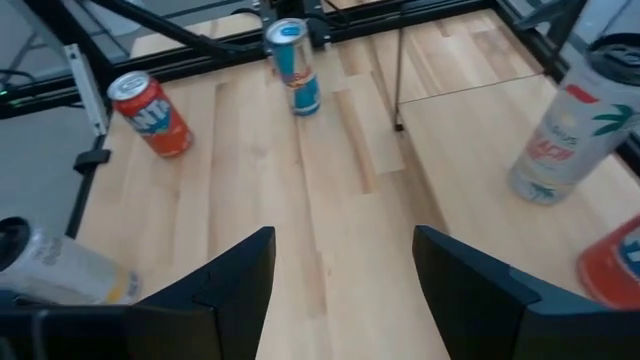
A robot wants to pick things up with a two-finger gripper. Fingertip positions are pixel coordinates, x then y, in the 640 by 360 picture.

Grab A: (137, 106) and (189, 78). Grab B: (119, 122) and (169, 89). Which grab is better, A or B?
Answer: B

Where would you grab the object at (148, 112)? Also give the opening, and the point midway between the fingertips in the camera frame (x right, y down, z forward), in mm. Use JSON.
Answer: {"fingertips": [[114, 120], [169, 86]], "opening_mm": 86, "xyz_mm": [-243, -110, 444]}

